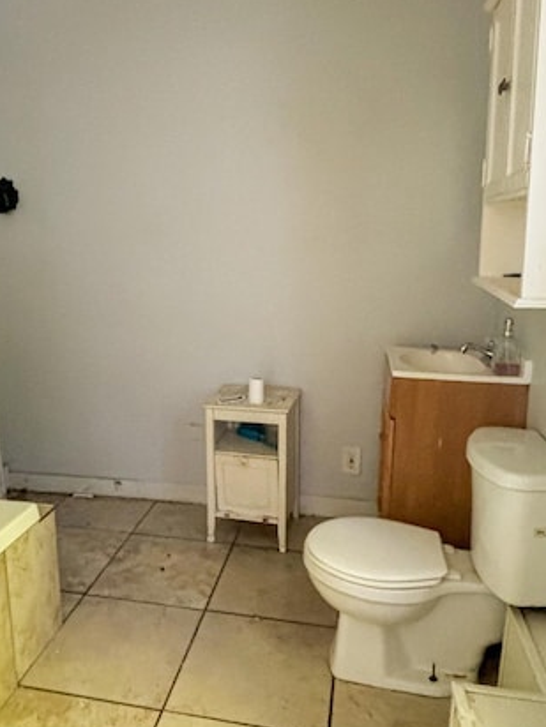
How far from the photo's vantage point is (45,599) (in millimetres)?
1921

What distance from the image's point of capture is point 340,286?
2624 mm

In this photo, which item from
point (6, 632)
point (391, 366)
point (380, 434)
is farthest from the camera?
point (380, 434)

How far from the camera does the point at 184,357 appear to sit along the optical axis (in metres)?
2.80

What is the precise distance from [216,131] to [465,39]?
1037 millimetres

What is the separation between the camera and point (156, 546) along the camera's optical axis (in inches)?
100

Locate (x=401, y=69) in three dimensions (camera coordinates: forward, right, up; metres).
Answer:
(2.42, 0.50, 1.18)

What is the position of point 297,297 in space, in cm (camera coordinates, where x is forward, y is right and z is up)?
(266, 9, 30)

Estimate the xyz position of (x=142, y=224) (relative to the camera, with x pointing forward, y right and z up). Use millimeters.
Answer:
(2685, -614, 640)

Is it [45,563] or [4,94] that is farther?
[4,94]

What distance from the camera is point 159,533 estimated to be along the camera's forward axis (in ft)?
8.68

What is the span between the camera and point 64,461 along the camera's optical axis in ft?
9.89

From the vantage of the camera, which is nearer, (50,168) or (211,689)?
(211,689)

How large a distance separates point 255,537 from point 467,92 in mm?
2026

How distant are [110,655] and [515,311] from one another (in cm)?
186

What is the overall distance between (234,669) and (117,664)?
0.36m

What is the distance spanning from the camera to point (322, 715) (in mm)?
1721

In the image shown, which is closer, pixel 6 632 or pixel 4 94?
pixel 6 632

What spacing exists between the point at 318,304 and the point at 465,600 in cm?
132

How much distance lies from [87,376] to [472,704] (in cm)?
217

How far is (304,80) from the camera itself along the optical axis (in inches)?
96.9

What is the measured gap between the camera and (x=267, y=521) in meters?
2.60

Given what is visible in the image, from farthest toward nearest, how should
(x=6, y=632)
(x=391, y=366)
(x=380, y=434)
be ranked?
(x=380, y=434)
(x=391, y=366)
(x=6, y=632)
